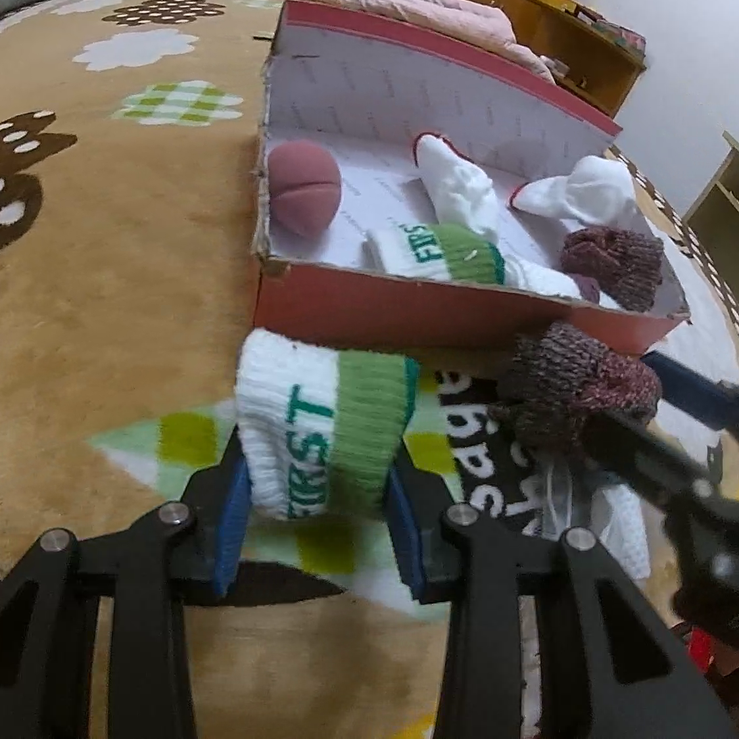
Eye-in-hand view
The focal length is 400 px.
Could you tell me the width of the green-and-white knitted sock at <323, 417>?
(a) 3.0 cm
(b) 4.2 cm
b
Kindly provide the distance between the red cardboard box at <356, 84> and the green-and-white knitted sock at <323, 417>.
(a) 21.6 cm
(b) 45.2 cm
a
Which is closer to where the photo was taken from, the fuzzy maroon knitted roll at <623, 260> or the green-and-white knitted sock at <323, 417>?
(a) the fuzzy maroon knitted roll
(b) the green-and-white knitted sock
b
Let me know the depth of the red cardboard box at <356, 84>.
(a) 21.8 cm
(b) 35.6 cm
a
